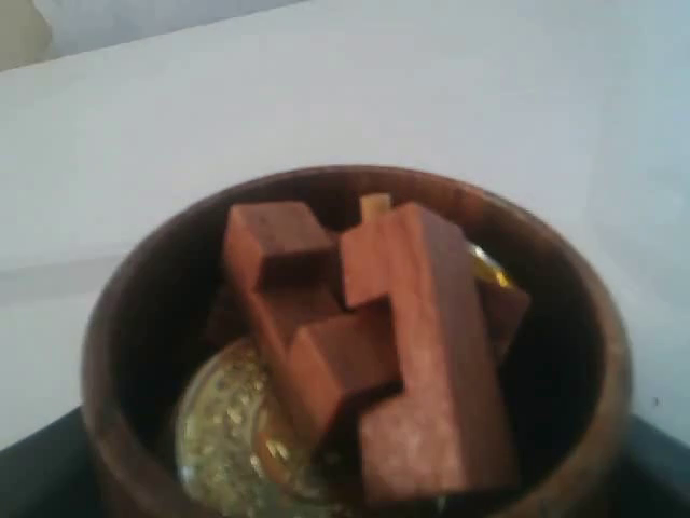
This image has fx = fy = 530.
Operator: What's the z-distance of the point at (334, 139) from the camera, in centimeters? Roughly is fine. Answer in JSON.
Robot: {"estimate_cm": 28}
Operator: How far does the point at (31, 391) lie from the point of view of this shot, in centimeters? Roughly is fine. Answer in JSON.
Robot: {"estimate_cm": 18}
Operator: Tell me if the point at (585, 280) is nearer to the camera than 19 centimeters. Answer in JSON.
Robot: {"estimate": true}
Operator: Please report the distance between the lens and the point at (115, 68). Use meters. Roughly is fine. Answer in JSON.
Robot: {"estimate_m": 0.40}
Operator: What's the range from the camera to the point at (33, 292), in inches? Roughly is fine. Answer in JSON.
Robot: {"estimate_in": 8}
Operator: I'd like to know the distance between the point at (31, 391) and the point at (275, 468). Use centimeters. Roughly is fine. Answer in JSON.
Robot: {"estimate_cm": 15}
